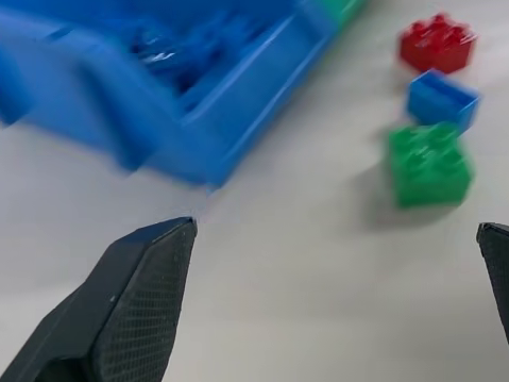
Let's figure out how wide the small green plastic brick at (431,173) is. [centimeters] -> 3.3 cm
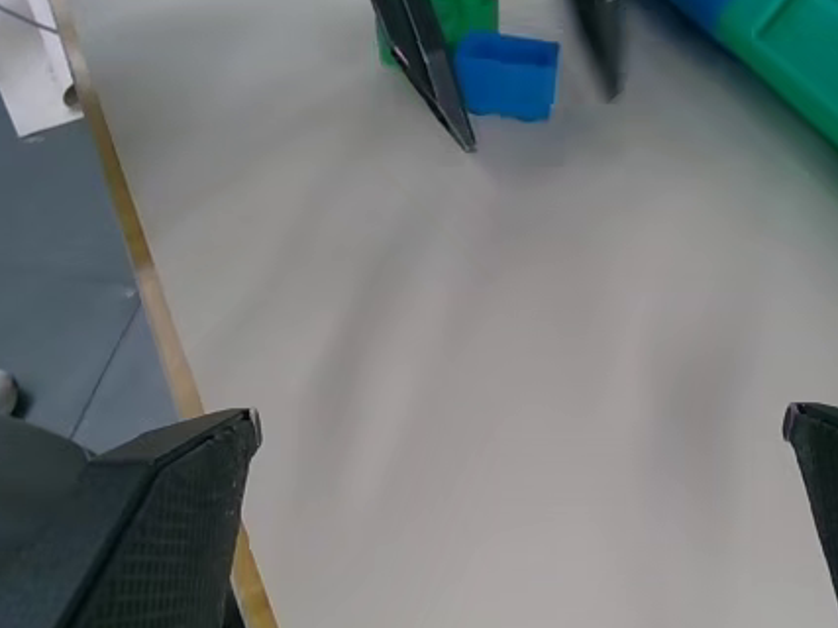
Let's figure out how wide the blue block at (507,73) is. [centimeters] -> 3.3 cm
